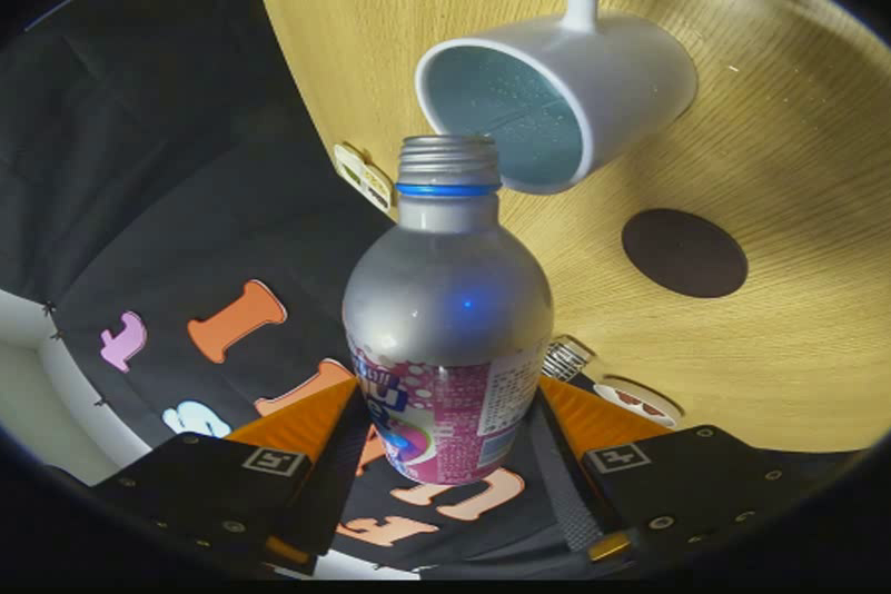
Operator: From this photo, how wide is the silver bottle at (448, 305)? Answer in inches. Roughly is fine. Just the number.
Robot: 2
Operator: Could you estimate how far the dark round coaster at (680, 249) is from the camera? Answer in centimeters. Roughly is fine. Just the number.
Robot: 17
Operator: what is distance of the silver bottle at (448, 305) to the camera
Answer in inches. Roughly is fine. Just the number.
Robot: 3
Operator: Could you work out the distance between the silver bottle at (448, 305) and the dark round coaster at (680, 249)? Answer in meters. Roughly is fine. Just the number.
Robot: 0.16
